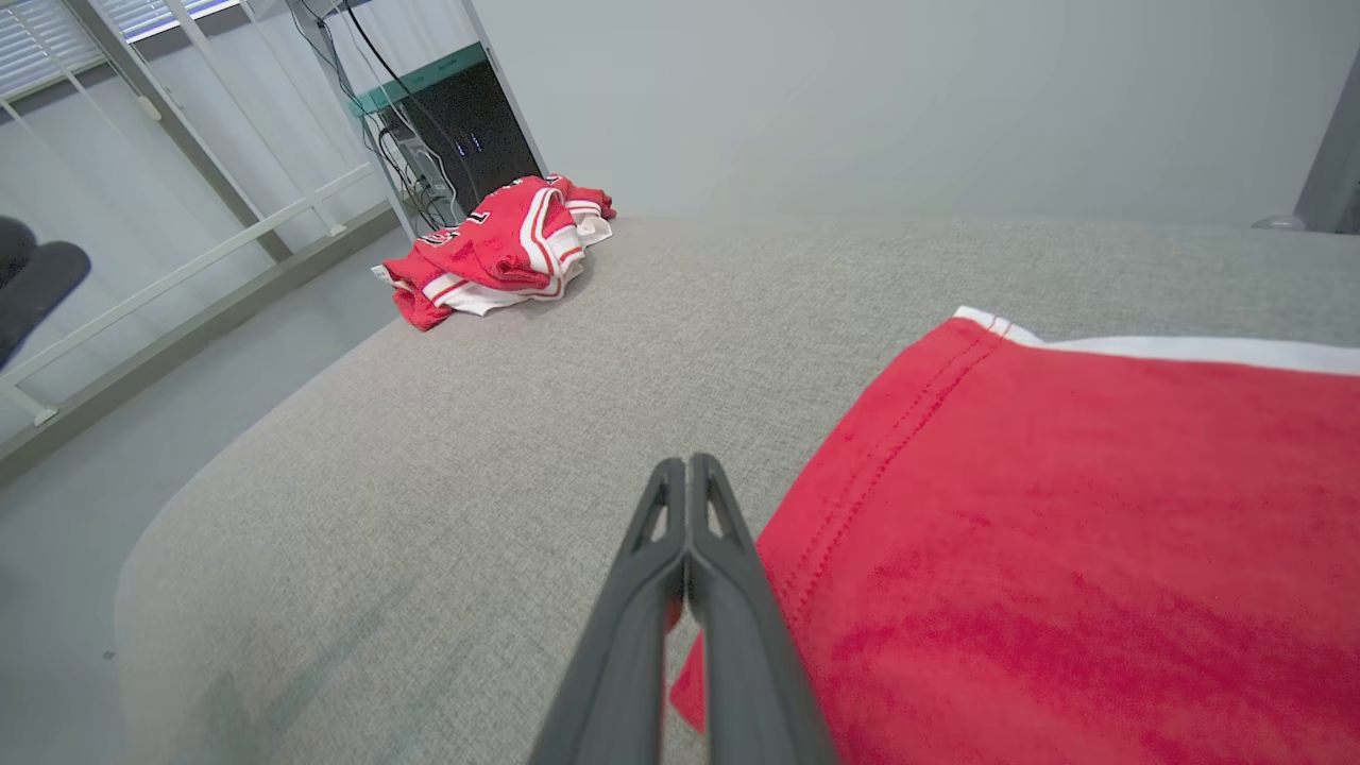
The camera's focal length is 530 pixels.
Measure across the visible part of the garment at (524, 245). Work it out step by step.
Physical size ~ 21.5 cm
Endpoints: (407, 318), (606, 195)
Apparent size = sqrt((606 - 407)**2 + (318 - 195)**2) = 234 px
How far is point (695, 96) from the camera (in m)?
0.680
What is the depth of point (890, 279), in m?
0.274
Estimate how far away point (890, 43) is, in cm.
50.8
